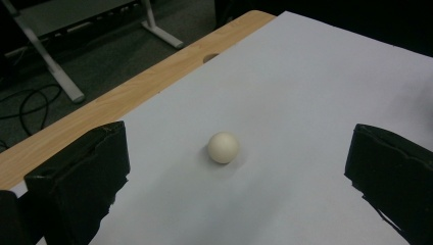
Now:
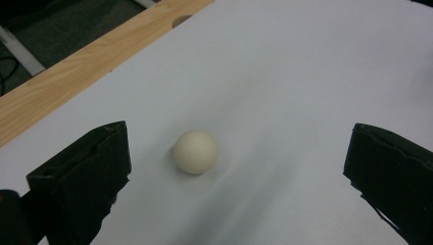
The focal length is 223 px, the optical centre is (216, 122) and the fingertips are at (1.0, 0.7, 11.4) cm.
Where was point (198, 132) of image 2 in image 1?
[225, 133]
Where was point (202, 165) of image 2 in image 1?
[228, 157]
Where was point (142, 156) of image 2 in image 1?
[181, 153]
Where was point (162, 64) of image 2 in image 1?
[197, 89]
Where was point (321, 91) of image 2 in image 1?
[324, 110]
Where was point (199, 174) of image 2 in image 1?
[225, 163]
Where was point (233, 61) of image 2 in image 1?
[252, 88]
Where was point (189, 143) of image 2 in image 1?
[219, 140]
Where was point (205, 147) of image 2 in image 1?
[229, 144]
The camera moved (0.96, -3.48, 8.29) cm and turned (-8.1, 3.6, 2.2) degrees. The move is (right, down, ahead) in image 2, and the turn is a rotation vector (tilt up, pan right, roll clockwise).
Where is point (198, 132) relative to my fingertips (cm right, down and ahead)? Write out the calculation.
In image 1: (225, 133)
Lens distortion: small
Corrected for the turn = (225, 133) rotated by (8.1, -3.6, -2.2) degrees = (211, 101)
Disparity in y = 101 − 132 = -31 px
Pixels from centre = 101 − 122 = -21 px
Depth = (focal length × move down − pixels from centre × move ahead) ÷ disparity = (223 × (-3.48) − (-21) × 8.29) ÷ (-31) = (-776.04 − (-174.09)) ÷ (-31) = -601.95 ÷ (-31) = 19.4 cm
Right of the camera = (x − centre x) × depth ÷ focal length = (198 − 216) × 19.4 ÷ 223 = -1.6 cm
Down from the camera = (y − centre y) × depth ÷ focal length = (132 − 122) × 19.4 ÷ 223 = 0.9 cm
Offset = (right, down, depth) − fingertips = (-1.6, 0.9, 19.4) − (1.0, 0.7, 11.4) = (-2.6, 0.2, 8.0) cm
Would closing now pinch that exact spot? no
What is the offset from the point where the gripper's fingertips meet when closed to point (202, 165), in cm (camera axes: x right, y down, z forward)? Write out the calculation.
In image 1: (228, 157)
Lens distortion: small
Corrected for the turn = (228, 157) rotated by (8.1, -3.6, -2.2) degrees = (215, 125)
Disparity in y = 125 − 165 = -40 px
Pixels from centre = 125 − 122 = 3 px
Depth = (focal length × move down − pixels from centre × move ahead) ÷ disparity = (223 × (-3.48) − 3 × 8.29) ÷ (-40) = (-776.04 − 24.87) ÷ (-40) = -800.91 ÷ (-40) = 20.0 cm
Right of the camera = (x − centre x) × depth ÷ focal length = (202 − 216) × 20.0 ÷ 223 = -1.3 cm
Down from the camera = (y − centre y) × depth ÷ focal length = (165 − 122) × 20.0 ÷ 223 = 3.9 cm
Offset = (right, down, depth) − fingertips = (-1.3, 3.9, 20.0) − (1.0, 0.7, 11.4) = (-2.3, 3.2, 8.6) cm
Would closing now pinch that exact spot? no
